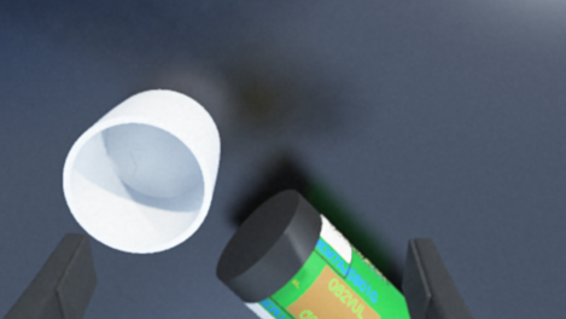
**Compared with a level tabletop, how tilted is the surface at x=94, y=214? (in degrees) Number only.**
90

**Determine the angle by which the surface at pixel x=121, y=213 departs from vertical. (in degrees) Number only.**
1

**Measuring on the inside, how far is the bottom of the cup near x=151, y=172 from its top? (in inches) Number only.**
1.7

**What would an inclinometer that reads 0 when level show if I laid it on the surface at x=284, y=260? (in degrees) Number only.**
20

